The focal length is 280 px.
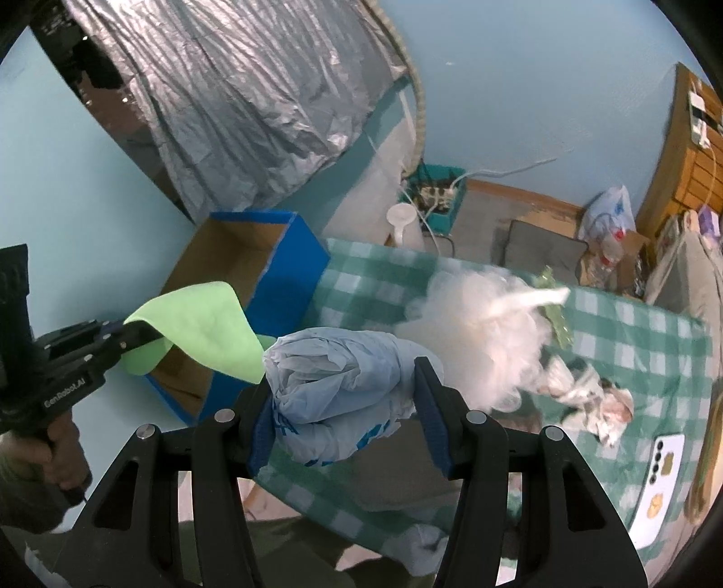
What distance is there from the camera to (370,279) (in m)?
0.398

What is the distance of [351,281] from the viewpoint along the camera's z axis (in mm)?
408

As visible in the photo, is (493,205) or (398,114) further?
(493,205)

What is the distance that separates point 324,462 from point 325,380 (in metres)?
0.037

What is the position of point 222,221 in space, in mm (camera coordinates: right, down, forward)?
(-235, -130, 464)

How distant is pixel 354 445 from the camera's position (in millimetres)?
94

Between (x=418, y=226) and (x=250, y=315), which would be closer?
(x=250, y=315)

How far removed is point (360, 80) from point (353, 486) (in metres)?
0.987

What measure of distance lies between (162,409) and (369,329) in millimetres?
550

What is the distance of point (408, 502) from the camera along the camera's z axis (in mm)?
216

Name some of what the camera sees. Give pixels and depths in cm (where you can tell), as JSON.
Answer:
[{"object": "crumpled pale blue plastic bag", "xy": [335, 385], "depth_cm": 8.7}, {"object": "crumpled patterned cloth", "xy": [588, 398]}, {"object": "white phone", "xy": [660, 480]}, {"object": "table", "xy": [624, 335]}, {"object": "white mesh bath puff", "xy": [479, 335]}, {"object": "green cloth", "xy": [199, 326], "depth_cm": 18.5}]

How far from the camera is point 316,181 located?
31.07 inches

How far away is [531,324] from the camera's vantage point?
19.3 cm

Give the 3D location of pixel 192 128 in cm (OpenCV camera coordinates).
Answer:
(-30.1, -31.4, 40.2)

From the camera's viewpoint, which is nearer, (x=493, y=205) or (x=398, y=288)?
(x=398, y=288)

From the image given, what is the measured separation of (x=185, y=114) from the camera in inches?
14.93

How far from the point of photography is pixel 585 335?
9.70 inches

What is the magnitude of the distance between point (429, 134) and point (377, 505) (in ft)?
4.457
